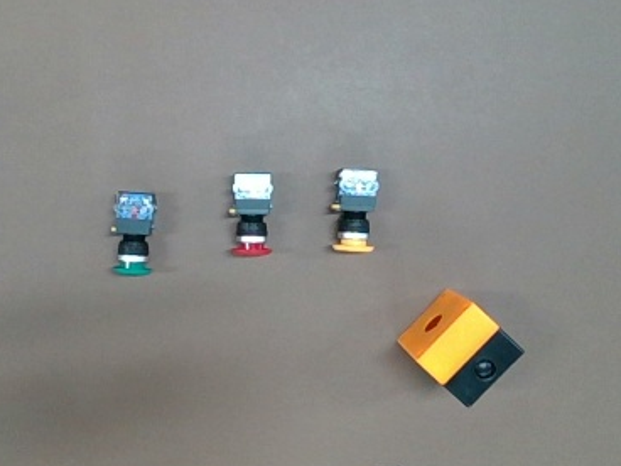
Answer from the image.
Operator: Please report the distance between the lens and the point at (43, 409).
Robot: 63.0 centimetres
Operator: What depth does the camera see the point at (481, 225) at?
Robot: 66.6 centimetres
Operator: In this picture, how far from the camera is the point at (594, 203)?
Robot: 67.6 centimetres
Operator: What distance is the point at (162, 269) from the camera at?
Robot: 63.3 centimetres
